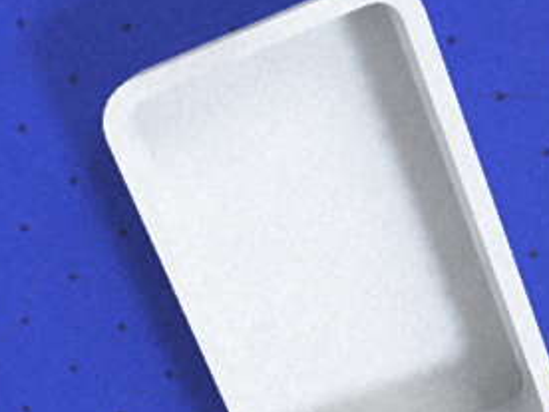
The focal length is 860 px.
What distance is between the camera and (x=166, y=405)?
0.187 meters

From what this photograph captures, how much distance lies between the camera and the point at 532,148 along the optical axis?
175 millimetres

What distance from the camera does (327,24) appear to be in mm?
164

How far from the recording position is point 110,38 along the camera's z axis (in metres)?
0.167

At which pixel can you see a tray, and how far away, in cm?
(339, 251), 17.6 cm

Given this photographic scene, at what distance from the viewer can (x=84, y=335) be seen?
18.2cm
